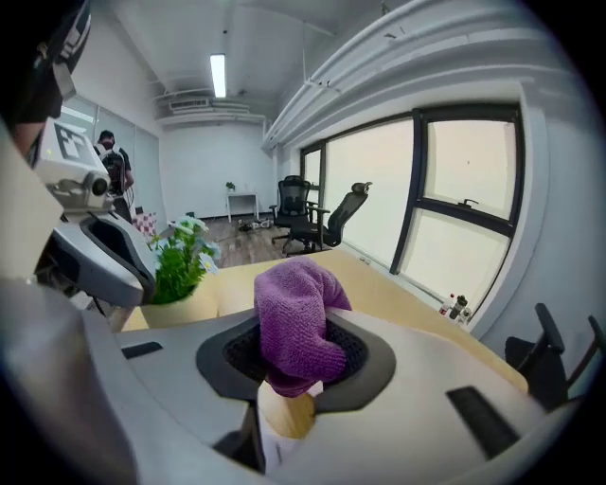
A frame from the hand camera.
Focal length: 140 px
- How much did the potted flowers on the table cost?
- Can't tell from the photo
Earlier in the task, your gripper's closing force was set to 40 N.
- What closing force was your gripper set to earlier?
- 40 N
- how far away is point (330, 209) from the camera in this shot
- 8.4 ft
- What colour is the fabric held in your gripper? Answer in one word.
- Purple
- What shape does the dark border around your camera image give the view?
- Rounded, like a fisheye lens
